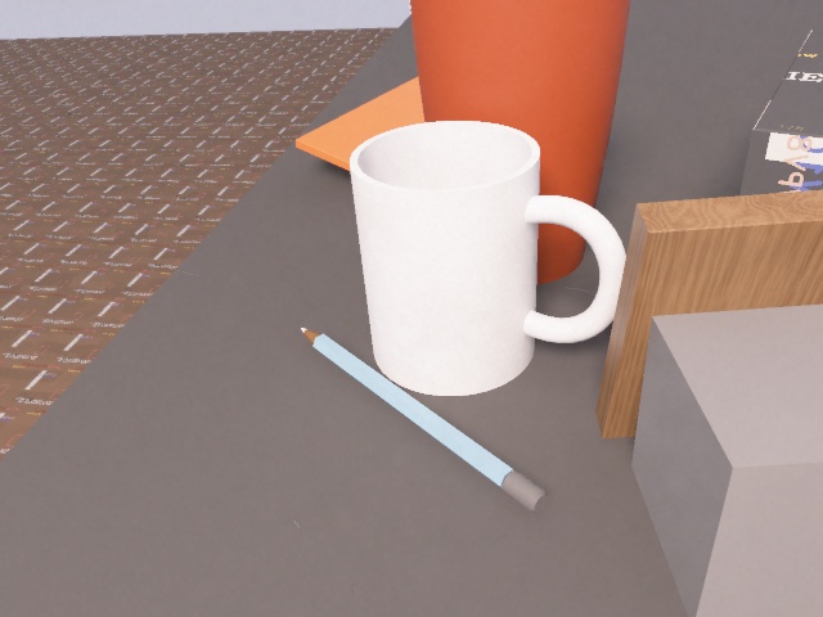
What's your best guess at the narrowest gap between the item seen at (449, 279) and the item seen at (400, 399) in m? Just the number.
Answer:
0.004
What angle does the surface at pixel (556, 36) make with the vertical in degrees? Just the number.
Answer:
1
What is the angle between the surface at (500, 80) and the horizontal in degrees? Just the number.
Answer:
87
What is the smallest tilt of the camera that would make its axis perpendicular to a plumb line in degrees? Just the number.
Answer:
34
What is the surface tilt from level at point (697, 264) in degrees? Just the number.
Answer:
78
